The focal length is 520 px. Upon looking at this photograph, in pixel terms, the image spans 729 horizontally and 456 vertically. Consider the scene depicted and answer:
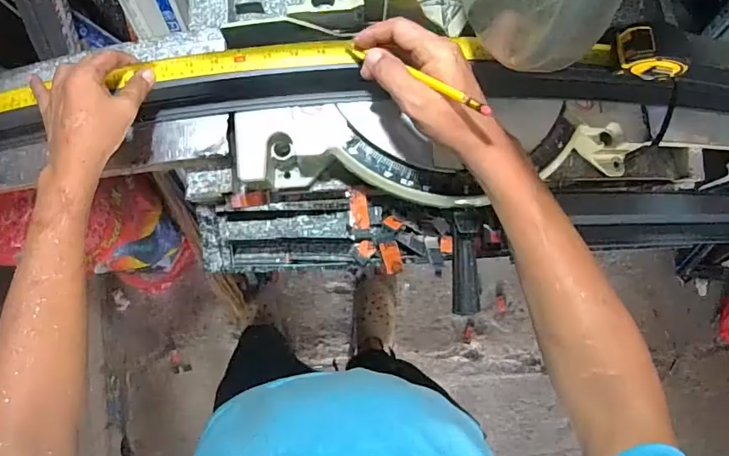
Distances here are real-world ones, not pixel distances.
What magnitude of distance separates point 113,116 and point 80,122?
0.03 meters

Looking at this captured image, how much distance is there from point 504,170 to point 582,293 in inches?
4.38

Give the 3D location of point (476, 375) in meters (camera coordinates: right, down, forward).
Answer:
(0.316, 0.395, 1.379)

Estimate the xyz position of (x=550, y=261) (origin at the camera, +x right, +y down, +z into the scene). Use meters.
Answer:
(0.142, 0.023, 0.379)

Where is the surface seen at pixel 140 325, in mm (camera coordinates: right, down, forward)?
(-622, 269, 1349)

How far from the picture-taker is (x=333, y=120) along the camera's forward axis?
0.52 m

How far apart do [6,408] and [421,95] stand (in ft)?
1.23

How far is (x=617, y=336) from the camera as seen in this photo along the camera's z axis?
1.147 ft

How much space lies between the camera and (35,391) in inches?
11.14

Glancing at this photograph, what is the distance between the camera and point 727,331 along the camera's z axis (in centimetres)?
133.6

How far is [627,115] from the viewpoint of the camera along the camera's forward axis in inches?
21.20

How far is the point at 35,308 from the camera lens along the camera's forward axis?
0.32 meters

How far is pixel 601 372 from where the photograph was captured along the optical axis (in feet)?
1.14

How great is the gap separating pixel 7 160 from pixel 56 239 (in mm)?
249

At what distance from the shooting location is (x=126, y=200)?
0.96 meters

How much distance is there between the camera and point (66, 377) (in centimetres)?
30.7
